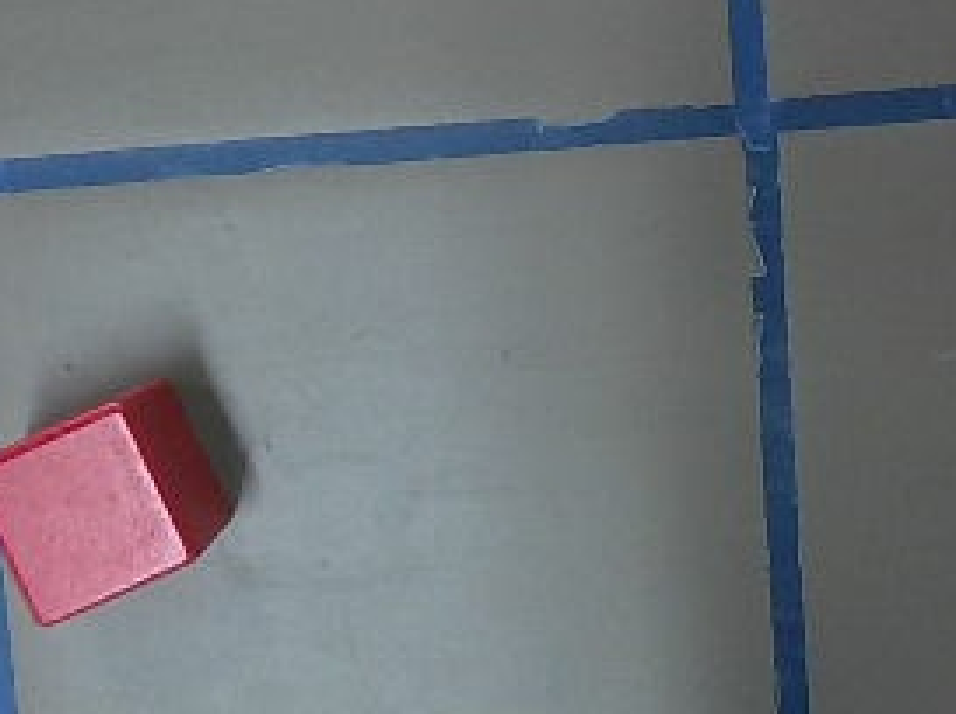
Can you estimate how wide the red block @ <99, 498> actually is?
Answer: 2.6 in
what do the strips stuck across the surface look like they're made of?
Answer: masking or painter's tape
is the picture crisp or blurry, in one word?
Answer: blurry
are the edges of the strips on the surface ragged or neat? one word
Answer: ragged
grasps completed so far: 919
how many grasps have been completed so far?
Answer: 919 grasps
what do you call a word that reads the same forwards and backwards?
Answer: a palindrome
